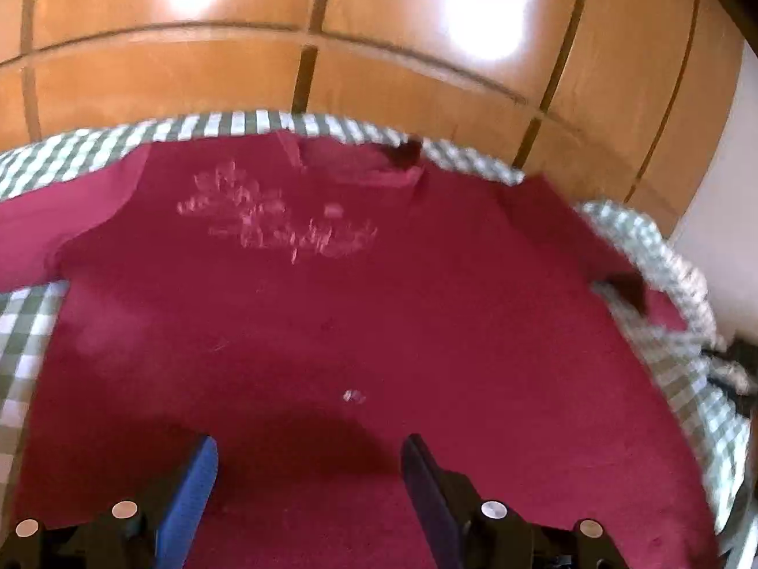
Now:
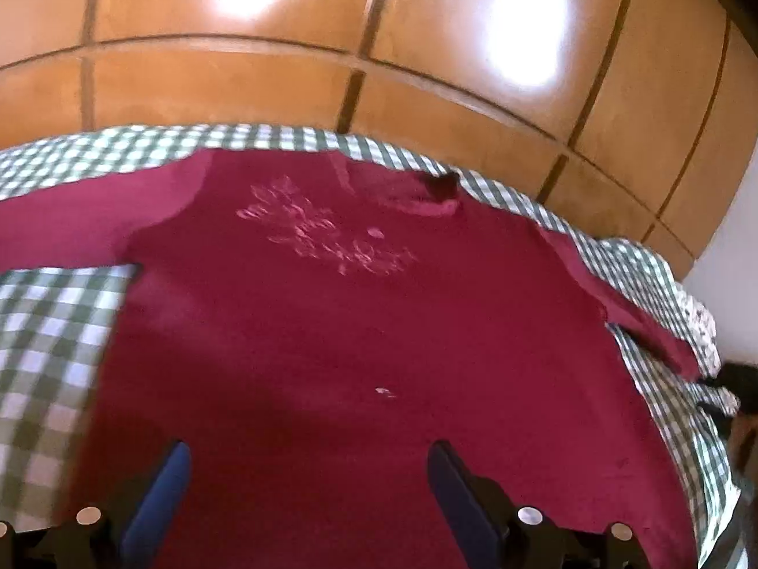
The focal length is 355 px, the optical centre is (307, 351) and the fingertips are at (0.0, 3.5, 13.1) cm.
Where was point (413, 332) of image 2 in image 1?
[379, 319]
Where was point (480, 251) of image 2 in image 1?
[451, 220]
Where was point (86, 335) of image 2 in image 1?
[20, 367]
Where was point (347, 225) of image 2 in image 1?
[299, 206]
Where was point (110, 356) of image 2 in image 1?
[42, 387]
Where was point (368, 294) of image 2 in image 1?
[325, 280]
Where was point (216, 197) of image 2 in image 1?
[155, 193]
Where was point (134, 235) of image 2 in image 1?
[67, 245]
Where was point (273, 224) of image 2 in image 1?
[215, 216]
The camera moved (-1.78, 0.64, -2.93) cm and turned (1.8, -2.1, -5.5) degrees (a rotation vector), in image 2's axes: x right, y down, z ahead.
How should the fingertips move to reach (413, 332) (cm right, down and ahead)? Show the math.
Match in image 1: (379, 319)
Lens distortion: too large to triangulate
Depth by eye ≈ 20.3 cm
Right of the camera = (x − centre x) × depth / focal length = (413 − 307) × 20.3 / 355 = 6.1 cm
Down from the camera = (y − centre y) × depth / focal length = (332 − 351) × 20.3 / 355 = -1.1 cm
From the fingertips = (right, down, depth) − fingertips = (6.1, -1.1, 20.3) − (0.0, 3.5, 13.1) = (6.1, -4.6, 7.2) cm
Between the fingers? no
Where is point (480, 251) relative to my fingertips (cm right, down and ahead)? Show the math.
Match in image 1: (451, 220)
Lens distortion: too large to triangulate
Depth by eye ≈ 28.0 cm
Right of the camera ≈ 15.4 cm
Down from the camera ≈ -8.9 cm
From the fingertips = (right, down, depth) − fingertips = (15.4, -8.9, 28.0) − (0.0, 3.5, 13.1) = (15.4, -12.4, 14.9) cm
Between the fingers? no
